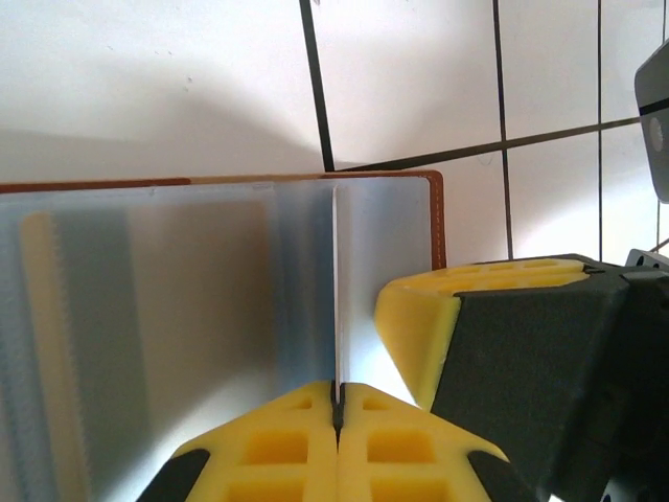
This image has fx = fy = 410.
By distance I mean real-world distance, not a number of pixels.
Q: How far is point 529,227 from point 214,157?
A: roughly 6.5 in
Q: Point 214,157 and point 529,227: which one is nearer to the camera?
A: Point 214,157 is in front.
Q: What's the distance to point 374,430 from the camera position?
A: It's roughly 2.8 in from the lens.
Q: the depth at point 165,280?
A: Its depth is about 4.0 in.
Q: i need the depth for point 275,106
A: Point 275,106 sits about 4.8 in away.
